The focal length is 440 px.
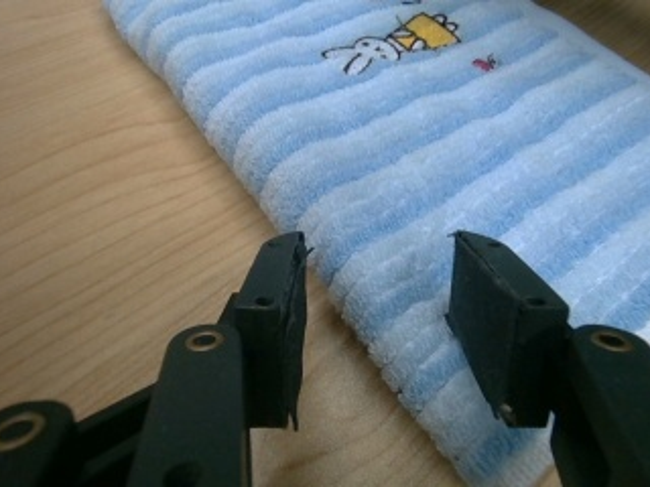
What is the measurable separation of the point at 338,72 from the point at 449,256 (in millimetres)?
80

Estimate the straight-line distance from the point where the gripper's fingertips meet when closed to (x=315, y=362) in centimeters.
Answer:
2.8

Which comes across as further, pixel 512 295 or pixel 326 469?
pixel 326 469

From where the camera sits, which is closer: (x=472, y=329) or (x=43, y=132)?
(x=472, y=329)

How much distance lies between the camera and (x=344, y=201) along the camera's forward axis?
12.2cm

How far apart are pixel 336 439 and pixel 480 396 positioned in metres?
0.04

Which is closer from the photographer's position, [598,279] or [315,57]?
[598,279]

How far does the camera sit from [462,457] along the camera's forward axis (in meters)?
0.08

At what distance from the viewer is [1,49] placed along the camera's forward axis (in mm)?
195

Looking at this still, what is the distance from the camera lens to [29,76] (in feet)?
0.61

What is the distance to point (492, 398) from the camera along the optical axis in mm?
78

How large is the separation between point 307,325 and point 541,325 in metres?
0.07

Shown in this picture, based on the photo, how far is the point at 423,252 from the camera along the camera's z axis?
0.395 ft

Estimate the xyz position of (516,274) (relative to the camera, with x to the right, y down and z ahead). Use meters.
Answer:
(0.034, 0.006, 0.077)

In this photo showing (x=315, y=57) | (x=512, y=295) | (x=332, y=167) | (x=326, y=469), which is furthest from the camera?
(x=315, y=57)

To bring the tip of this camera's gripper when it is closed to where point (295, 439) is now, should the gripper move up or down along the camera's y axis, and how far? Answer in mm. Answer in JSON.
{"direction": "down", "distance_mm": 40}

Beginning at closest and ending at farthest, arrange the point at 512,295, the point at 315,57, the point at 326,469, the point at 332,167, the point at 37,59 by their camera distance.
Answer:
the point at 512,295
the point at 326,469
the point at 332,167
the point at 315,57
the point at 37,59

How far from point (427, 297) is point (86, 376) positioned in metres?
0.09

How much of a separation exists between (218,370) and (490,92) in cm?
14.2

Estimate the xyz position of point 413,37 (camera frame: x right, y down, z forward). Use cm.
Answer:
(3.5, -8.2, 17.4)

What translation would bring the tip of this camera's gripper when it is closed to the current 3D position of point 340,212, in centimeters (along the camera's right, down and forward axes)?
(-0.8, -1.6, 0.7)

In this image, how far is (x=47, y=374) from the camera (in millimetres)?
116

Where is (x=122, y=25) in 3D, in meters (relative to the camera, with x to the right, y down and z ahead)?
(-0.085, -0.092, 0.185)

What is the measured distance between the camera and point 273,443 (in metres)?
0.11

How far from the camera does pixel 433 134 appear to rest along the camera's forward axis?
0.14m

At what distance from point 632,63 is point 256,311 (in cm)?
20.4

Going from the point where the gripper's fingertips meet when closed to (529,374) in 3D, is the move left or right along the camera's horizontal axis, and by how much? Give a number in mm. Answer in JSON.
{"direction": "right", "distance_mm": 22}
